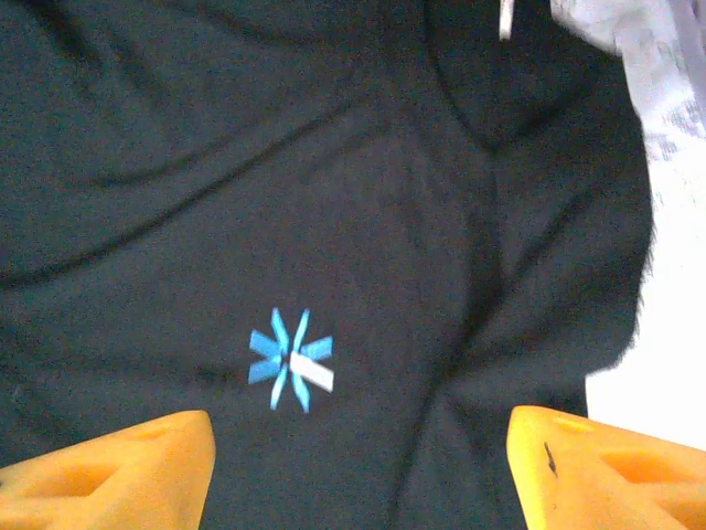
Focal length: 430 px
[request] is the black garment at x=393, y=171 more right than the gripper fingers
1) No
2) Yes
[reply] 2
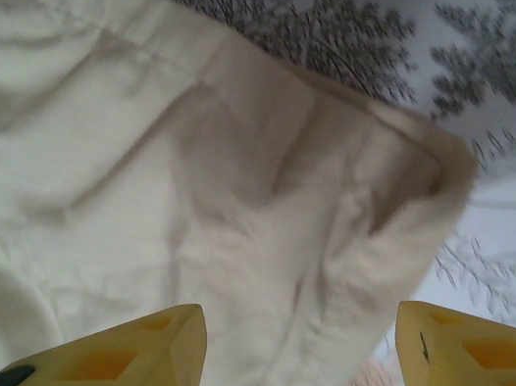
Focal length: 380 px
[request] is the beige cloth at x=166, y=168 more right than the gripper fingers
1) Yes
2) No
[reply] 2
